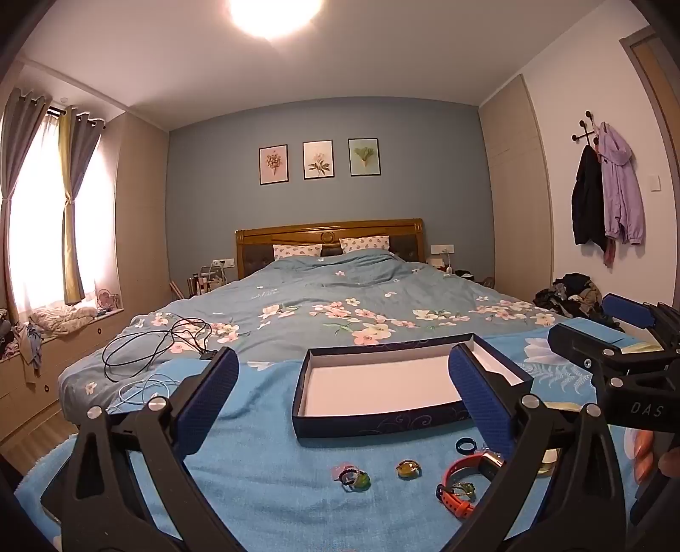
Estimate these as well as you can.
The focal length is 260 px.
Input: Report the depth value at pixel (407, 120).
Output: ~2.34 metres
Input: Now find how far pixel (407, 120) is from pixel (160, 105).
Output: ~2.56 metres
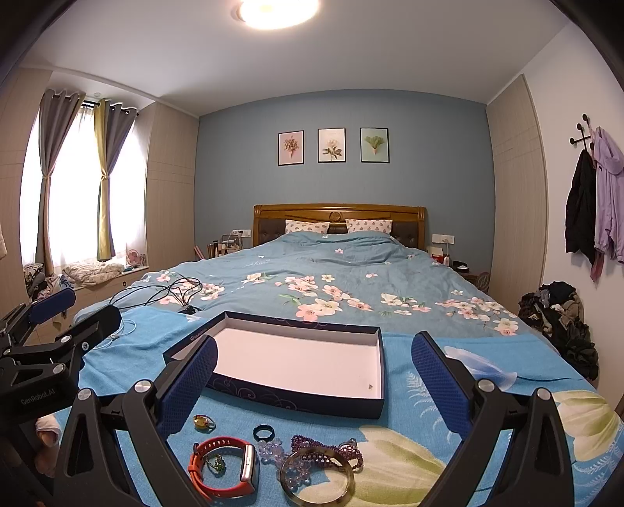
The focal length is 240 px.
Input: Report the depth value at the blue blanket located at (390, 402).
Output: ~0.25 metres
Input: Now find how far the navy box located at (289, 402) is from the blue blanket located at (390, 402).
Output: ~0.12 metres
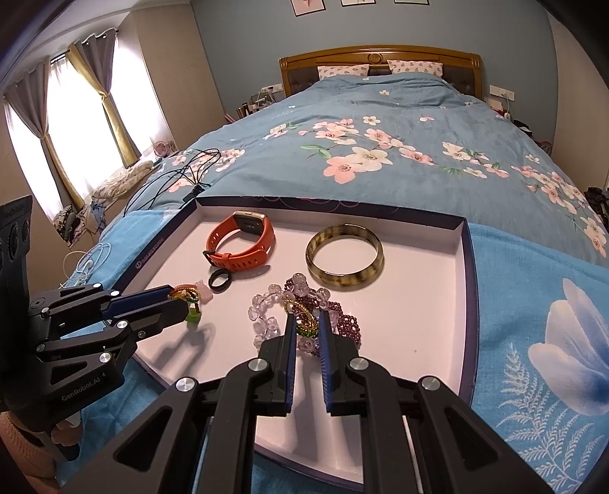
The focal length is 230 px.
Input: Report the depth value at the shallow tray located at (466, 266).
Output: ~0.13 metres
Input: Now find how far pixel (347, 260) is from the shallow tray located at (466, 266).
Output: ~0.09 metres
